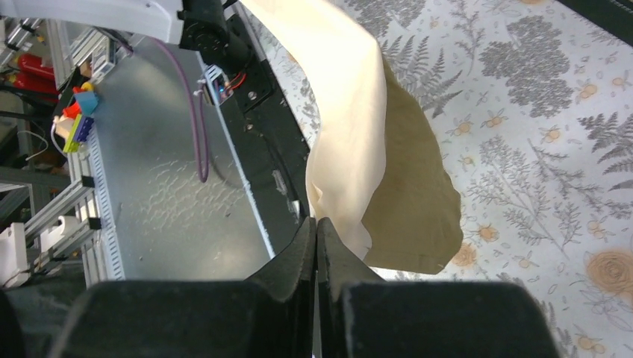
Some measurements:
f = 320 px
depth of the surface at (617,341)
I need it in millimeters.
It's about 313 millimeters away.

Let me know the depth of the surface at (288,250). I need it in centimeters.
That's 10.1 centimeters.

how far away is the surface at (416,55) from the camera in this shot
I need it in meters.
0.447 meters from the camera.

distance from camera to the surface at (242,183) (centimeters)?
Its depth is about 54.2 centimeters.

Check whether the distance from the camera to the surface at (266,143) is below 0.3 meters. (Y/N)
N

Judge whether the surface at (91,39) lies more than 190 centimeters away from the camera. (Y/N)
N

